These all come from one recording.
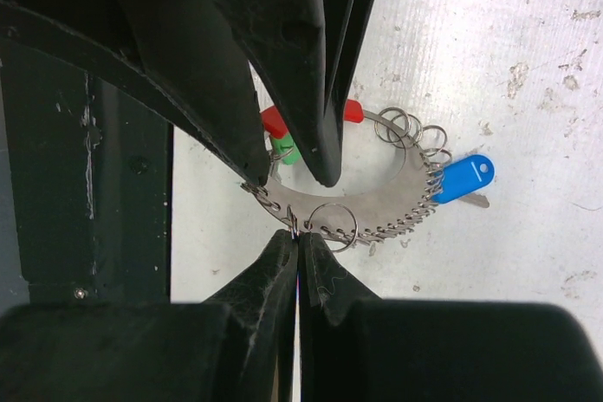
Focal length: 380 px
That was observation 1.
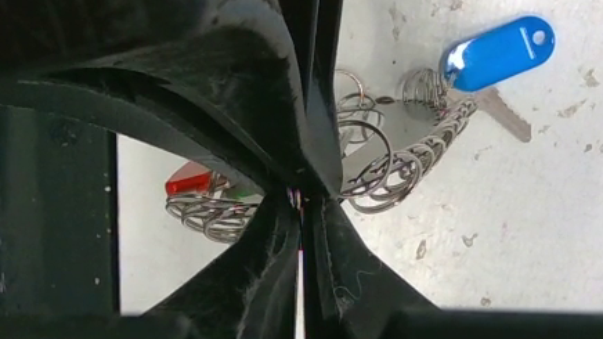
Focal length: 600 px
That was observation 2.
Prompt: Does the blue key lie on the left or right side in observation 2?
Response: right

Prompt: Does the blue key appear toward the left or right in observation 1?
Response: right

